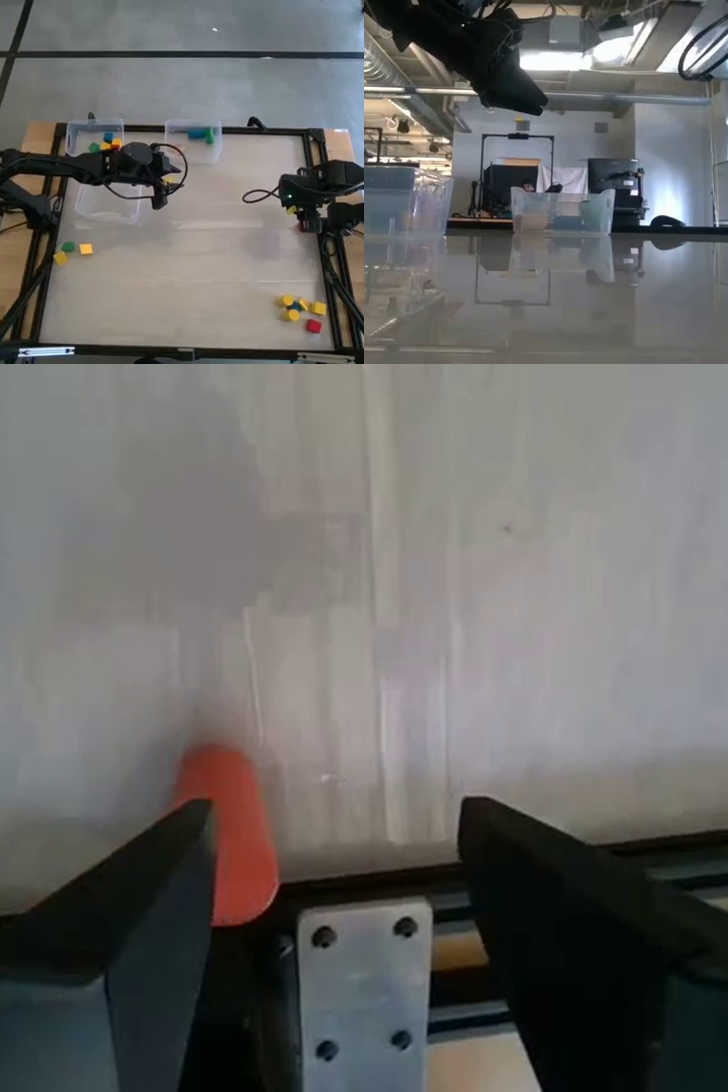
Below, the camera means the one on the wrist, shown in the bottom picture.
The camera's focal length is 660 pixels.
tool-frame up/down offset to the black frame rail at pixel x=678, y=868 = 8 cm down
lateral move to align with the black frame rail at pixel x=678, y=868 = 15 cm right
viewer distance to the black frame rail at pixel x=678, y=868 = 25 cm
